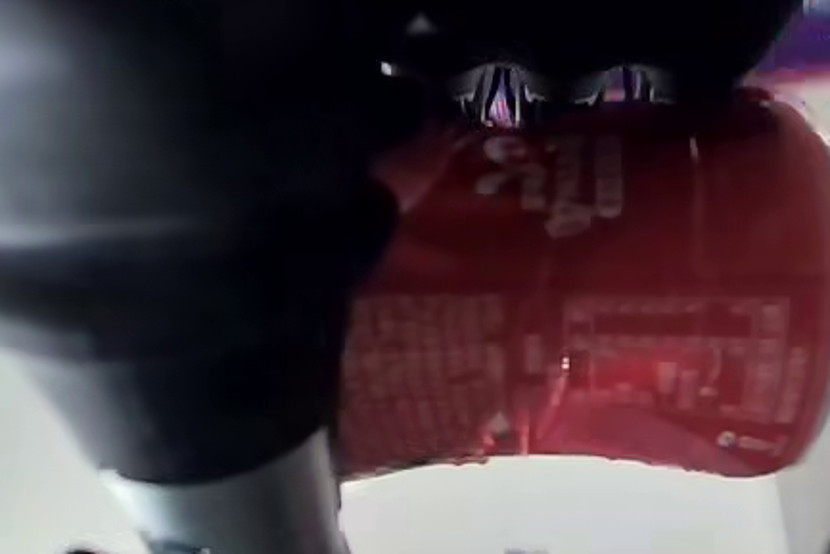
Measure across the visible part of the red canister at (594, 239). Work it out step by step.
Physical size ≈ 5.1 cm
Edges: (593, 454), (595, 107)
Size in pixels = √((595 − 593)² + (454 − 107)²) = 347 px
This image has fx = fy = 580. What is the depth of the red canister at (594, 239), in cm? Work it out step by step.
Depth = focal length × physical size / size in pixels = 580 × 5.1 / 347 = 8.5 cm
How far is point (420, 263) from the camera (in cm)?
8.0
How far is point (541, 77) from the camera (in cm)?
7.7
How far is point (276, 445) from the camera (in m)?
0.068
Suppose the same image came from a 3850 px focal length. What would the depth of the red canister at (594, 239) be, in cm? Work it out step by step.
Depth = focal length × physical size / size in pixels = 3850 × 5.1 / 347 = 56.6 cm
